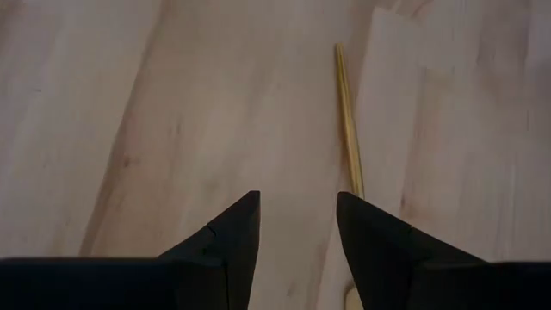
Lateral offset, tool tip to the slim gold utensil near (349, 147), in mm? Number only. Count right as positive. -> 39
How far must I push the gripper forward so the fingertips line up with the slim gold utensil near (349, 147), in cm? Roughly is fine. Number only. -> 8
